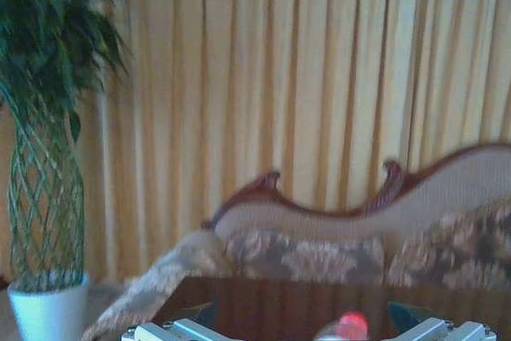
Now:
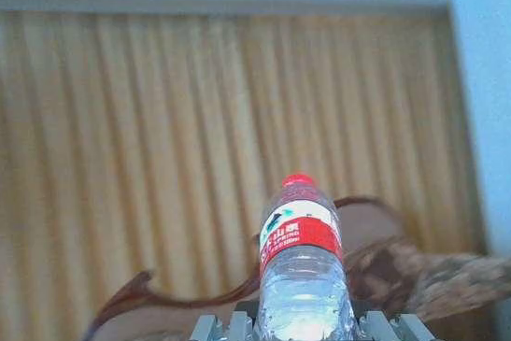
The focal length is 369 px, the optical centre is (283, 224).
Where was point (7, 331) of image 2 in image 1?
[156, 194]
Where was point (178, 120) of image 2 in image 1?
[334, 22]
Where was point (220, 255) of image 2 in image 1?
[343, 172]
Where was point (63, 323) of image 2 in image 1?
[197, 199]
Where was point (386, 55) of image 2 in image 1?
out of view
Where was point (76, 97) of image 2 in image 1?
out of view
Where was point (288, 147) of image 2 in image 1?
[445, 69]
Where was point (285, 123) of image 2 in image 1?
[449, 41]
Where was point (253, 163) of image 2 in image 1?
[401, 81]
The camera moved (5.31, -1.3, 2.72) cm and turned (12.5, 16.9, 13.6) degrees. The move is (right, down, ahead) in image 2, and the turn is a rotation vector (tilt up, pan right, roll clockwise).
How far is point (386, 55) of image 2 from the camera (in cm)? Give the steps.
In image 1: out of view, so can't triangulate
Estimated depth ≈ 260.6 cm
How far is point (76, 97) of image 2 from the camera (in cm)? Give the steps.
In image 1: out of view, so can't triangulate
Estimated depth ≈ 198.6 cm
